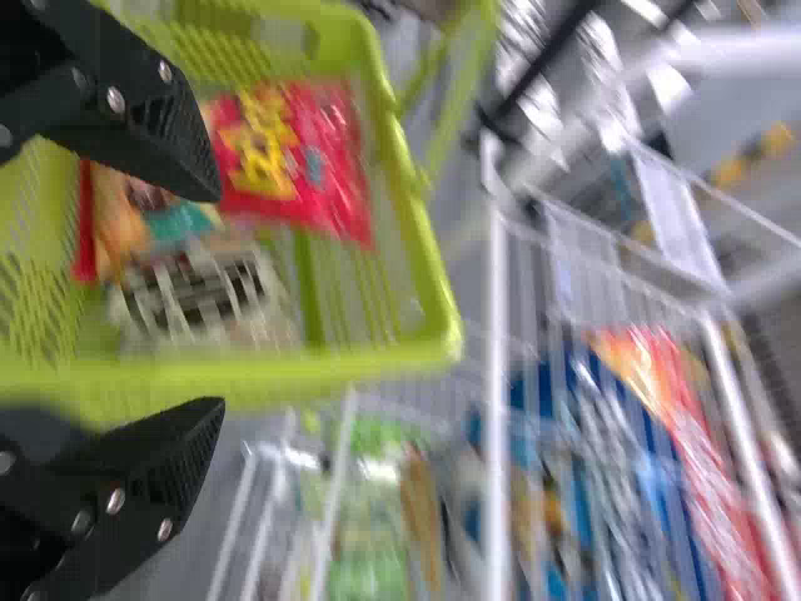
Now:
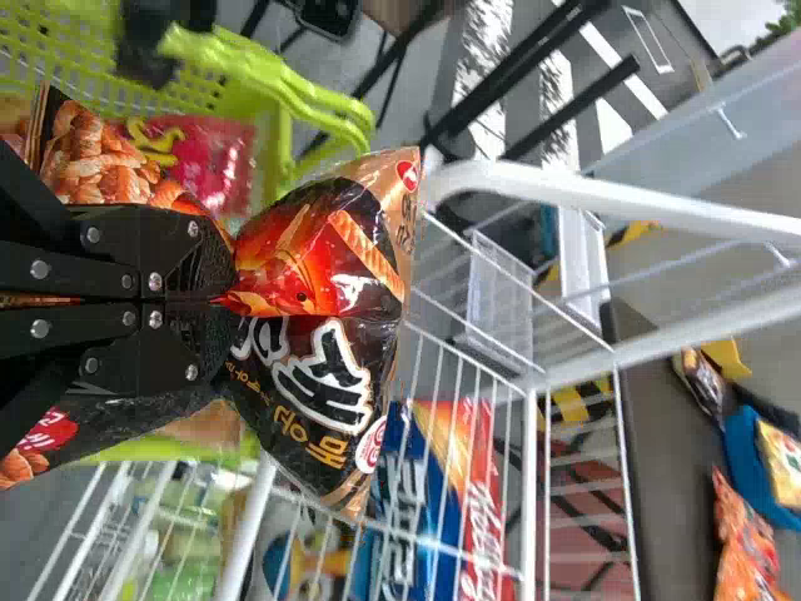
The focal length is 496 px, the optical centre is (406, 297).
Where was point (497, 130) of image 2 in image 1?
[548, 105]
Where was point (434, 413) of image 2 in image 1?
[613, 340]
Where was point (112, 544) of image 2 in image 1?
[279, 538]
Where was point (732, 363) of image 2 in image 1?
out of view
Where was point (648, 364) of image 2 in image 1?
[781, 298]
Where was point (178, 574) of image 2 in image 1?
[348, 559]
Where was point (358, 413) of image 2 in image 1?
moved
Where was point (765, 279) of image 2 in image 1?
out of view
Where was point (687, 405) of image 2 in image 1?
out of view
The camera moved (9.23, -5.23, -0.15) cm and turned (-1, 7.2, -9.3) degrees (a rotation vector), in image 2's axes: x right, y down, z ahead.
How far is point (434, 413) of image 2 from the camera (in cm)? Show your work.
In image 1: (613, 340)
Lens distortion: small
Corrected for the turn = (613, 340) rotated by (1, -7.2, 9.3) degrees = (535, 356)
Disparity in x = 535 - 434 = 101 px
Pixels from centre = 535 - 406 = 129 px
Depth = (focal length * move right - pixels from centre * move ahead) / disparity = (496 * 9.23 - 129 * (-0.15)) / 101 = (4578.08 - (-19.35)) / 101 = 4597.43 / 101 = 45.5 cm
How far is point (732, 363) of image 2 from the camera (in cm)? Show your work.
In image 1: out of view, so can't triangulate
Depth ~ 137.1 cm
